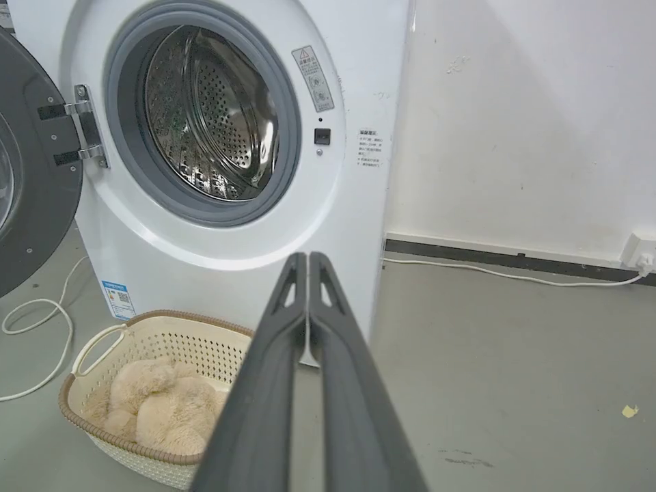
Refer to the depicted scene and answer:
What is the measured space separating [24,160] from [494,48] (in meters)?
0.98

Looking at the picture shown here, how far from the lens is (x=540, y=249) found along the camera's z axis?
1.01 m

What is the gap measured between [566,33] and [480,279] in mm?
632

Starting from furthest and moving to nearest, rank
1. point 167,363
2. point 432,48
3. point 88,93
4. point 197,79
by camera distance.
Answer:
point 432,48
point 197,79
point 167,363
point 88,93

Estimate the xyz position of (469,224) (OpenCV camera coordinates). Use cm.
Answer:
(41.8, -6.5, 102.6)

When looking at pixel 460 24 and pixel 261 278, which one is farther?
pixel 460 24

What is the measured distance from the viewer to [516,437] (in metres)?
0.61

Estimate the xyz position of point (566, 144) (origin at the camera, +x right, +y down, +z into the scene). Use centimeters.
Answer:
(59.8, -25.5, 87.1)

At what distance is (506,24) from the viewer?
30.52 inches

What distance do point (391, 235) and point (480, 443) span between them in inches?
24.83

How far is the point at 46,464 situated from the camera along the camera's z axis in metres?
0.51

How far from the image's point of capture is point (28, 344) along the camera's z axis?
728mm

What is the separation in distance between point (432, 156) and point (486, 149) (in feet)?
0.44

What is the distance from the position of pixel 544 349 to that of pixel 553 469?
0.29 m

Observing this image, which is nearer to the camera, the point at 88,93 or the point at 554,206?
the point at 88,93

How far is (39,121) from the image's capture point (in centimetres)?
46.5

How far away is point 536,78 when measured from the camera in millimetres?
816

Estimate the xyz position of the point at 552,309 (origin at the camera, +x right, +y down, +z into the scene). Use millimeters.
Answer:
(578, 165, 902)

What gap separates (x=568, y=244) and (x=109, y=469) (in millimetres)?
1202

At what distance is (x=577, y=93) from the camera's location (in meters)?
0.81

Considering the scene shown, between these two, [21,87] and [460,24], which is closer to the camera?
[21,87]

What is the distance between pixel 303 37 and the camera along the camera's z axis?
40.8cm

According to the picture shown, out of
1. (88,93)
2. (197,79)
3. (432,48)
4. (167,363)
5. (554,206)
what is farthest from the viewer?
(554,206)
